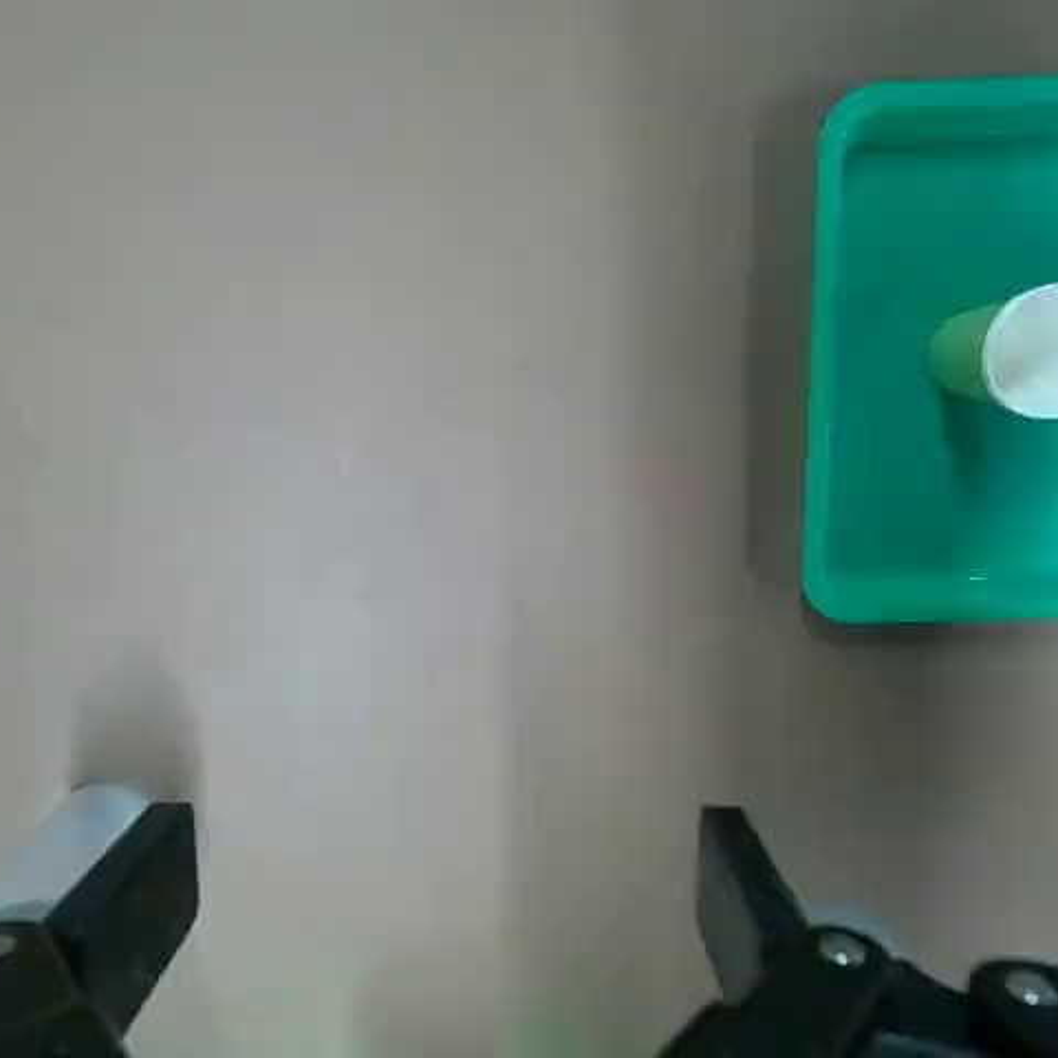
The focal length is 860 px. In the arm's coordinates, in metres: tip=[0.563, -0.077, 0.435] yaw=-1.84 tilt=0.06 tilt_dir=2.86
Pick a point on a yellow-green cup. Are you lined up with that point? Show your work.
Yellow-green cup: at (1037, 351)
Going straight down, the gripper lands at: (496, 499)
Offset right in the image ~ 0.288 m
Offset up in the image ~ 0.093 m
Image right, in the arm's axes = (cos(yaw), sin(yaw)) = (cos(-1.84), sin(-1.84)) = (-0.266, -0.964)
Image up, in the arm's axes = (-sin(yaw), cos(yaw)) = (0.964, -0.266)
Move = offset right * image right + offset up * image up = 0.288 * (-0.266, -0.964) + 0.093 * (0.964, -0.266) = (0.013, -0.302) m
Target = tip + move = (0.563, -0.077) + (0.013, -0.302) = (0.576, -0.379) m
Distance to move = sqrt(0.013**2 + (-0.302)**2) = 0.302 m
Lined up (within 0.02 m)? 0.302 >= 0.02, so no
